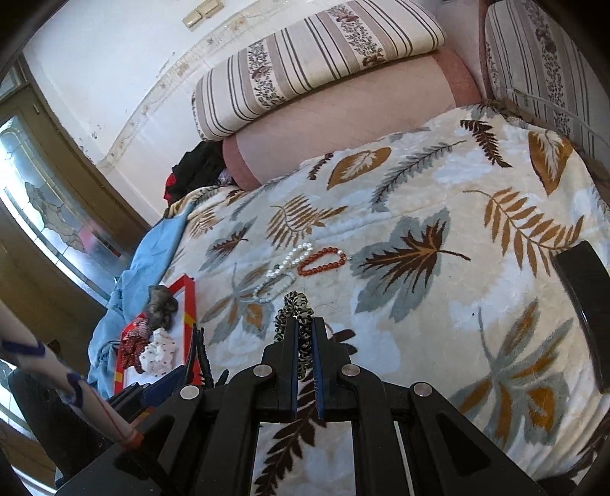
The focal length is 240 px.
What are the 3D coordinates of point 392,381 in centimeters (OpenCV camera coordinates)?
(8.1, 10.5, 17.9)

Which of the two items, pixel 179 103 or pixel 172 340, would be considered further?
pixel 179 103

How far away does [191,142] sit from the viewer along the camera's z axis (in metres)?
0.89

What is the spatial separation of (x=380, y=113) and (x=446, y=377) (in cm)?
57.6

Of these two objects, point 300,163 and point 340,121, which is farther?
point 300,163

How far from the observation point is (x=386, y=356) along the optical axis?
0.649ft

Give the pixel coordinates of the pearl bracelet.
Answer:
[282,271]

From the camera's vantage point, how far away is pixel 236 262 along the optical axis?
0.42 m

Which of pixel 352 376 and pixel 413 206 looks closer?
pixel 352 376

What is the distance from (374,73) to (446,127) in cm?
22.1

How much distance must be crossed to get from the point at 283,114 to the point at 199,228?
16.17 inches

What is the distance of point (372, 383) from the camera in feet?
0.23

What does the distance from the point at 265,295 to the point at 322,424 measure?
0.20 m

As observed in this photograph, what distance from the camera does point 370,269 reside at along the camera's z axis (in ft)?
0.91

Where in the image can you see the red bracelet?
(321,262)

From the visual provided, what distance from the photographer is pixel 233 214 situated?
591mm

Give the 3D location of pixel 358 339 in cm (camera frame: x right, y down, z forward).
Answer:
(5.9, 7.8, 22.5)

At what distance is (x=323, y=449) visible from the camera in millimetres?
163

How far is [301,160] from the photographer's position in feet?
2.01
